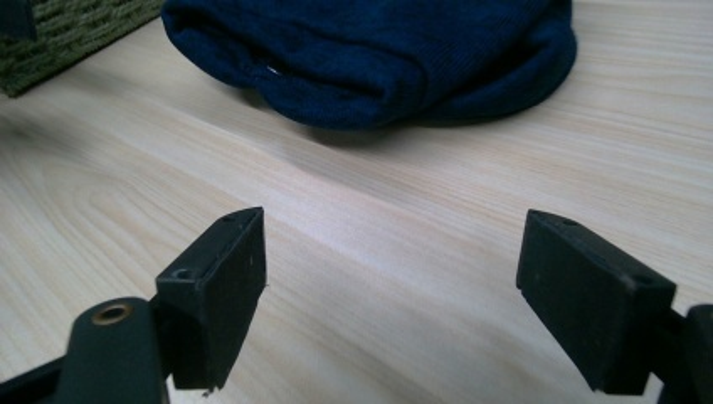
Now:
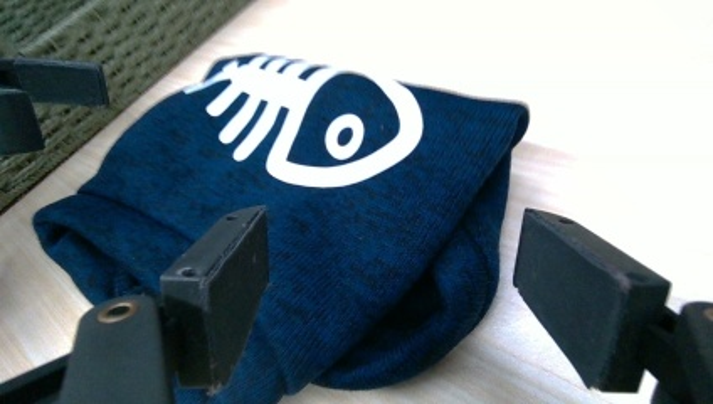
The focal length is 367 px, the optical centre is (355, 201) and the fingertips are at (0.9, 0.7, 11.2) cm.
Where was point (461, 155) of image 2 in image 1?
out of view
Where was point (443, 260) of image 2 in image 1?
[536, 29]
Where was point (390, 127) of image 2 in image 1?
out of view
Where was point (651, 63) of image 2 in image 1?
out of view
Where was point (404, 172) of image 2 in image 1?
out of view
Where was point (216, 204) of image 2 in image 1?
[330, 7]
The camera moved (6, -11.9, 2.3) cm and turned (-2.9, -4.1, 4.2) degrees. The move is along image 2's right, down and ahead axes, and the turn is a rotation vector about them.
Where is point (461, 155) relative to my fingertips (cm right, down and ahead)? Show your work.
Match in image 1: out of view, so can't triangulate
Depth by eye ≈ 14.4 cm
Right of the camera = (x − centre x) × depth ÷ focal length = (461 − 355) × 14.4 ÷ 367 = 4.2 cm
Down from the camera = (y − centre y) × depth ÷ focal length = (155 − 201) × 14.4 ÷ 367 = -1.8 cm
Offset = (right, down, depth) − fingertips = (4.2, -1.8, 14.4) − (0.9, 0.7, 11.2) = (3.3, -2.5, 3.2) cm
Would the fingertips close on that exact spot? no
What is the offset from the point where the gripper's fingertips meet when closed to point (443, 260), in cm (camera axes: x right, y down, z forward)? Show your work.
Match in image 1: (536, 29)
Lens distortion: small
Without the rotation = (536, 29) rotated by (2.9, 4.1, -4.2) degrees = (561, -16)
Disparity in y = -16 − 260 = -276 px
Pixels from centre = -16 − 201 = -217 px
Depth = (focal length × move down − pixels from centre × move ahead) ÷ disparity = (367 × (-11.9) − (-217) × 2.3) ÷ (-276) = (-4367.3 − (-499.1)) ÷ (-276) = -3868.2 ÷ (-276) = 14.0 cm
Right of the camera = (x − centre x) × depth ÷ focal length = (443 − 355) × 14.0 ÷ 367 = 3.4 cm
Down from the camera = (y − centre y) × depth ÷ focal length = (260 − 201) × 14.0 ÷ 367 = 2.3 cm
Offset = (right, down, depth) − fingertips = (3.4, 2.3, 14.0) − (0.9, 0.7, 11.2) = (2.5, 1.6, 2.8) cm
Would the fingertips close on that exact spot? no
